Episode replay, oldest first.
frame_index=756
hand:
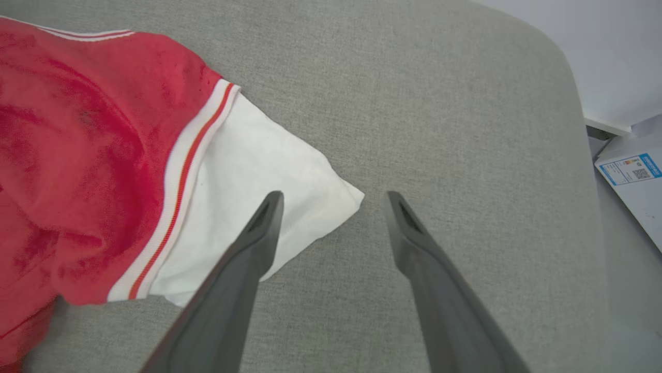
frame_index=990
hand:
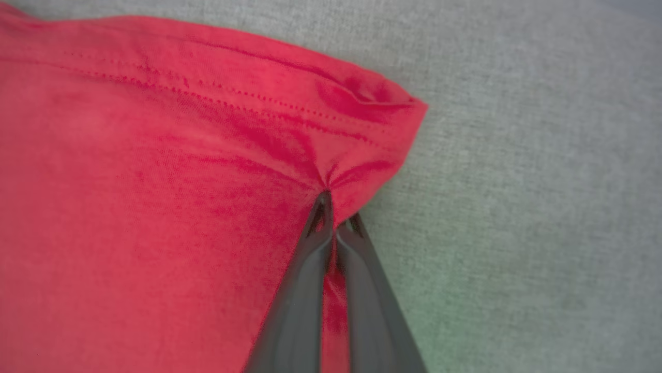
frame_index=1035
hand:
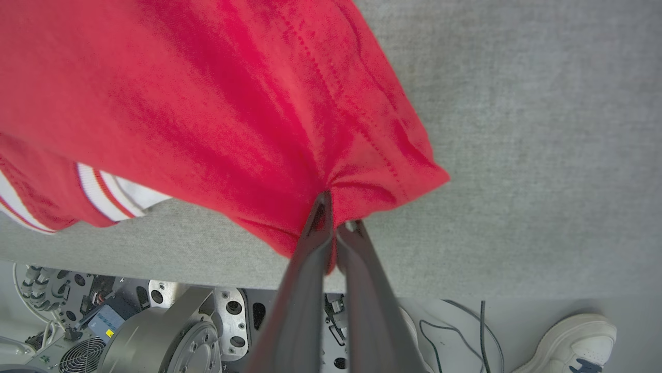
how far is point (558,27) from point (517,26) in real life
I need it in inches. 0.6
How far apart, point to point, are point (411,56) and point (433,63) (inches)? 0.4
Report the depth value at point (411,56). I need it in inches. 3.9
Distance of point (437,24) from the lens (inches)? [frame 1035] 3.7
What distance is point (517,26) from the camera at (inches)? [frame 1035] 3.6
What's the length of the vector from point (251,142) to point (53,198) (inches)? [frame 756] 4.3
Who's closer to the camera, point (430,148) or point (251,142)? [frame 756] point (251,142)
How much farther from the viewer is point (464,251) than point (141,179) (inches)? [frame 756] 1.9
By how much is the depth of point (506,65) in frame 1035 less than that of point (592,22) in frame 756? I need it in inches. 13.1
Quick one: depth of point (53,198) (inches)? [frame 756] 4.6
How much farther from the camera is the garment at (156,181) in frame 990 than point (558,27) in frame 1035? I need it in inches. 1.0
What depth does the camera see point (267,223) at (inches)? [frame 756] 3.5
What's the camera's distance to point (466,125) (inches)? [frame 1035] 4.0
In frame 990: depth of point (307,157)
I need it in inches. 4.4
